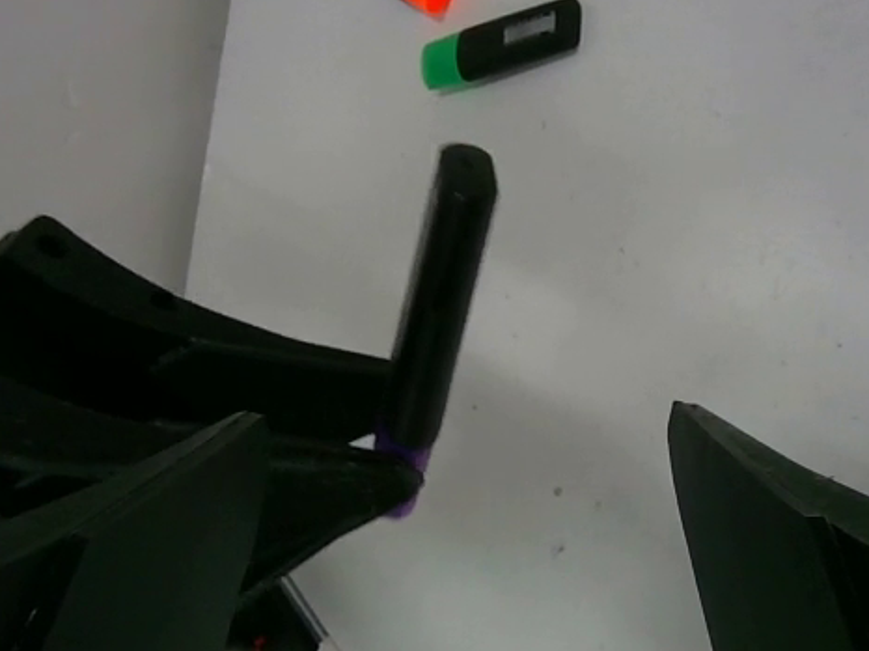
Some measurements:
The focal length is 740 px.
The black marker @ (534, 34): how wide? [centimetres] Approximately 3 centimetres.
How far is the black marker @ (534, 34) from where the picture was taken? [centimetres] Approximately 34 centimetres.
